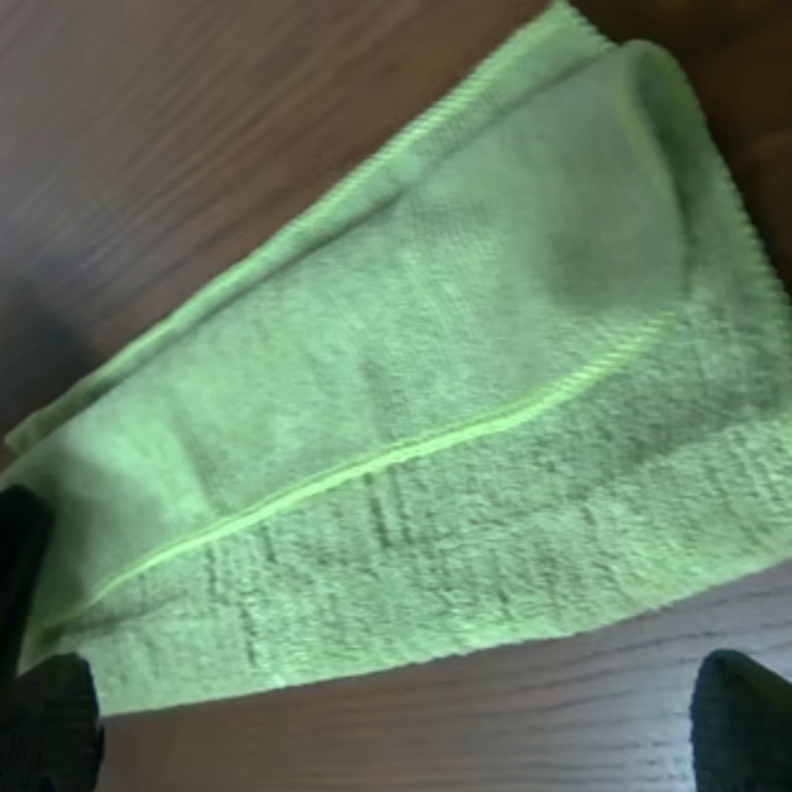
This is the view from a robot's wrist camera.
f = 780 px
Euclidean distance to the green cloth at x=473, y=429 from fingertips	9.8 cm
